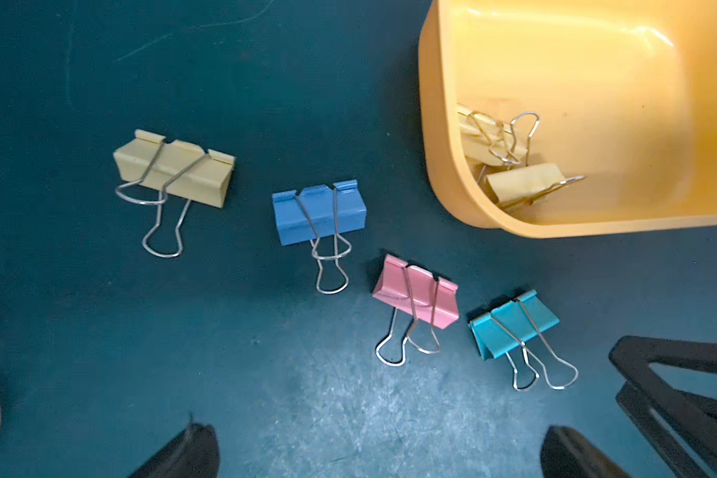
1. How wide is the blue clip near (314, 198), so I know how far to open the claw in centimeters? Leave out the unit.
2.8
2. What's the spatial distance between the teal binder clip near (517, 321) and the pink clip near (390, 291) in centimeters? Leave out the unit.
9.1
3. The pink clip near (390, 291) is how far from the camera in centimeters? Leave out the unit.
20.4
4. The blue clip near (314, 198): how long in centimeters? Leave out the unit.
5.1
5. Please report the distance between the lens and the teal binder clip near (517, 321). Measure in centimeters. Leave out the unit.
23.0
